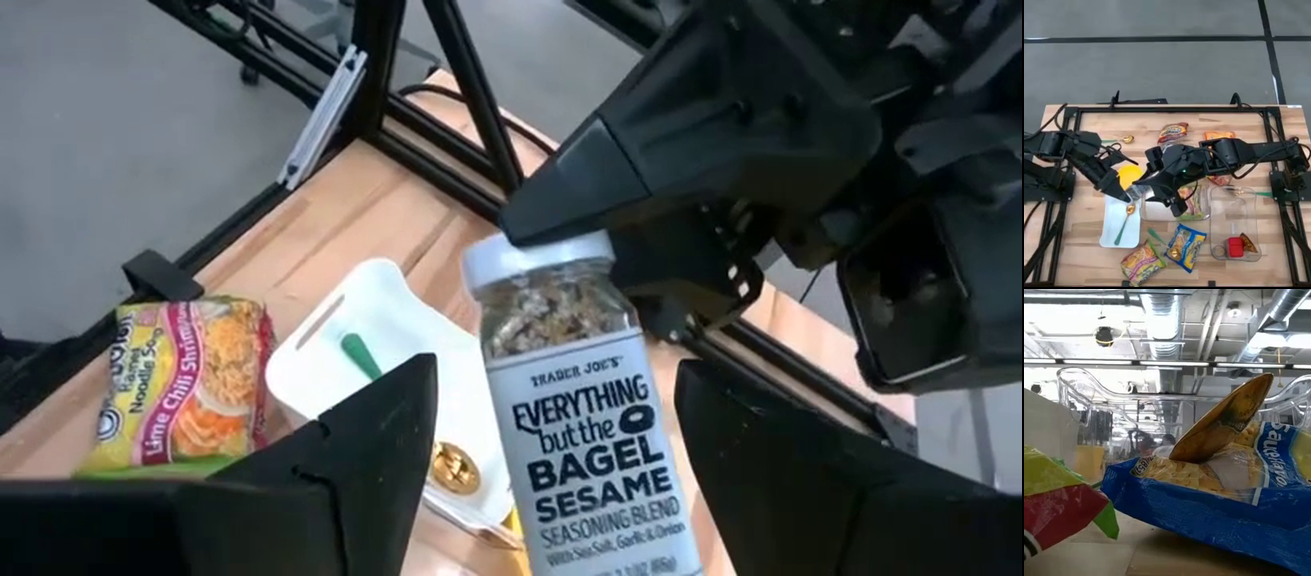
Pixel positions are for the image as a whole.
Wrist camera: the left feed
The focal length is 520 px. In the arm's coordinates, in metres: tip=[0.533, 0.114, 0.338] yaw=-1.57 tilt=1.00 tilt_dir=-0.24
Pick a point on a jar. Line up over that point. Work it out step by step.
Jar: pixel (583, 418)
Going straight down, the gripper lands at: (522, 414)
Offset right in the image ≈ 0.014 m
Offset up in the image ≈ -0.001 m
Image right, in the arm's axes = (cos(yaw), sin(yaw)) = (cos(-1.57), sin(-1.57)) = (0.001, -1.000)
Image up, in the arm's axes = (-sin(yaw), cos(yaw)) = (1.000, 0.001)
Move = offset right * image right + offset up * image up = 0.014 * (0.001, -1.000) + (-0.001) * (1.000, 0.001) = (-0.001, -0.014) m
Target = tip + move = (0.533, 0.114) + (-0.001, -0.014) = (0.532, 0.100) m
Distance to move = sqrt((-0.001)^2 + (-0.014)^2) = 0.014 m
Already lined up (within 0.02 m)? 0.014 < 0.02, so yes
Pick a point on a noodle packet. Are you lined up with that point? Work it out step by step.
Noodle packet: pixel (176, 384)
Going straight down, the gripper lands at: (522, 414)
Offset right in the image ≈ -0.149 m
Offset up in the image ≈ 0.102 m
Image right, in the arm's axes = (cos(yaw), sin(yaw)) = (cos(-1.57), sin(-1.57)) = (0.001, -1.000)
Image up, in the arm's axes = (-sin(yaw), cos(yaw)) = (1.000, 0.001)
Move = offset right * image right + offset up * image up = -0.149 * (0.001, -1.000) + 0.102 * (1.000, 0.001) = (0.102, 0.149) m
Target = tip + move = (0.533, 0.114) + (0.102, 0.149) = (0.635, 0.263) m
Distance to move = sqrt(0.102^2 + 0.149^2) = 0.181 m
Lined up (within 0.02 m)? 0.181 >= 0.02, so no
